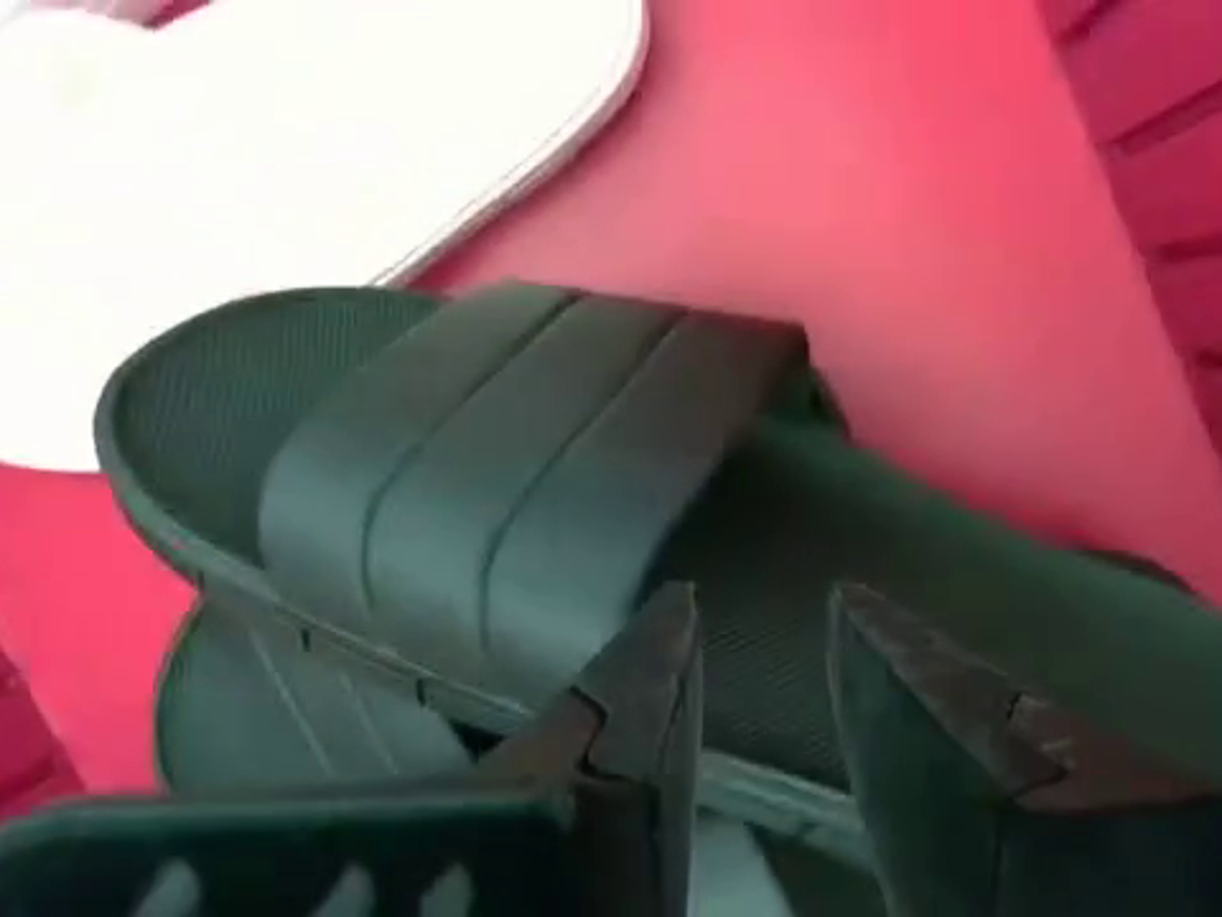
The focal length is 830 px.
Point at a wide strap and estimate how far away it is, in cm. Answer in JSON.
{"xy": [487, 480], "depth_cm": 14.1}
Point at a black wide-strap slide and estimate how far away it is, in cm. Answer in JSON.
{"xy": [423, 472], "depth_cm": 14.2}
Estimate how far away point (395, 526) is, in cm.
13.9
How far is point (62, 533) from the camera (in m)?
0.278
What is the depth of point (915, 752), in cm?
7.6
